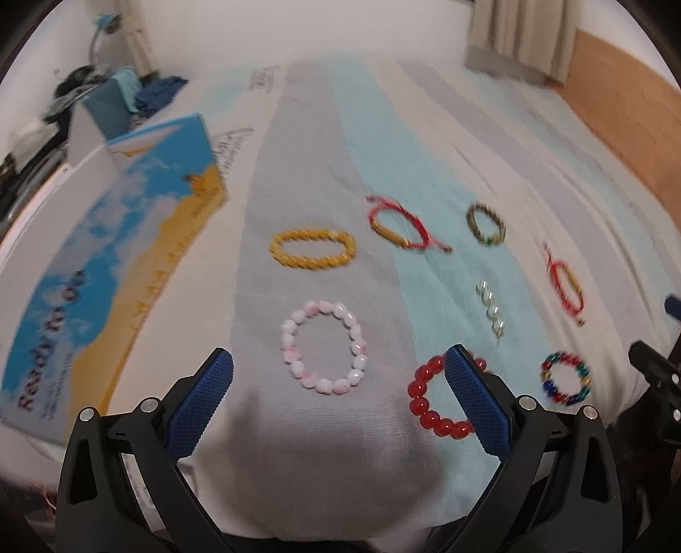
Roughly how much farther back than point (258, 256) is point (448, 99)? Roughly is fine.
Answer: Point (448, 99) is 35 centimeters farther back.
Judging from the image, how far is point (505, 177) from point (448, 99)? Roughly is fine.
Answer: The distance is about 46 centimeters.
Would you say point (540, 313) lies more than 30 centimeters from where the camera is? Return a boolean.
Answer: false
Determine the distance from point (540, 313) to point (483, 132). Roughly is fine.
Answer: I get 47 centimeters.
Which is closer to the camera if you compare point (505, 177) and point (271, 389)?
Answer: Pretty sure it's point (271, 389).
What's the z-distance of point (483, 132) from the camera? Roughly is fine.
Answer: It's 46 centimeters away.
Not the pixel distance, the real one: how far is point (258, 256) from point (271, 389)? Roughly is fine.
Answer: ~13 centimeters
